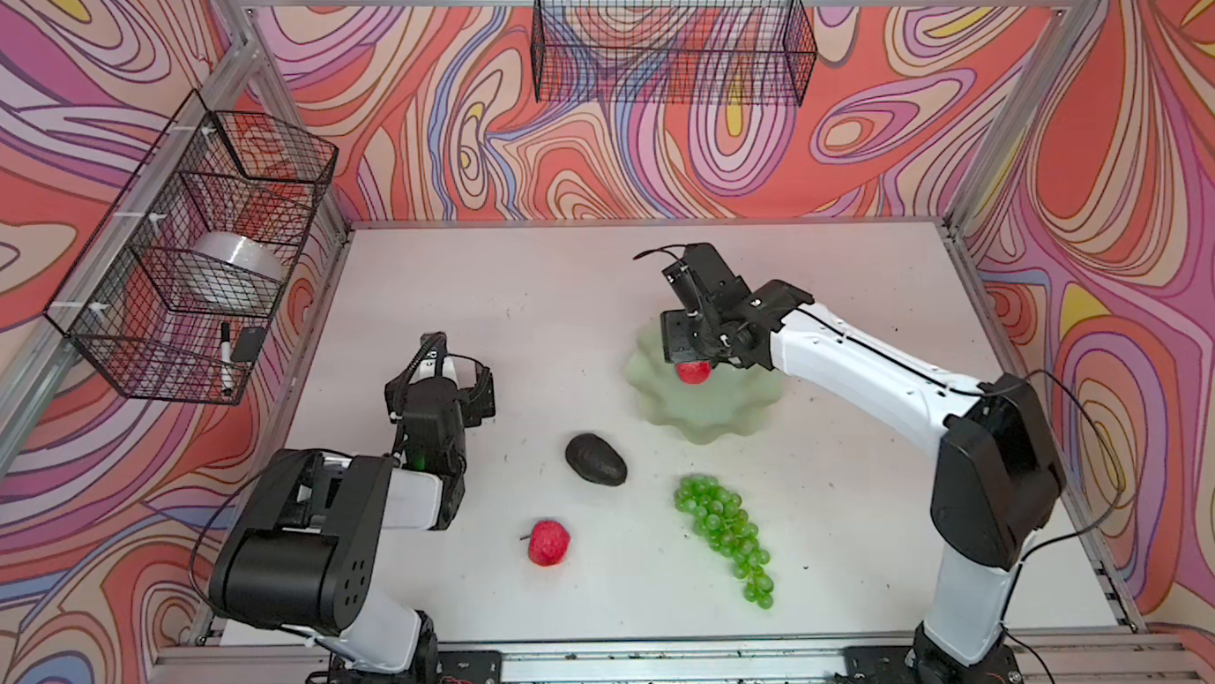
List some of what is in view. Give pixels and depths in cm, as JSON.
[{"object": "aluminium front rail", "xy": [186, 683], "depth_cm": 75.7}]
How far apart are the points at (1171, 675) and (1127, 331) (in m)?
0.42
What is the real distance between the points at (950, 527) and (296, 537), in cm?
50.3
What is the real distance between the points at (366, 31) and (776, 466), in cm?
89.4
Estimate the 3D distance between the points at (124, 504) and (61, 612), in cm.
12.0
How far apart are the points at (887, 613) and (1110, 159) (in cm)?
68.3
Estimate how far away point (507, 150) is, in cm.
115.7
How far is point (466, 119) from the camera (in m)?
1.11
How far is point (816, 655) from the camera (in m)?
0.79
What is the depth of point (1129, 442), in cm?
85.6
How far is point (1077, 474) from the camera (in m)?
0.96
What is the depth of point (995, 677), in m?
0.75
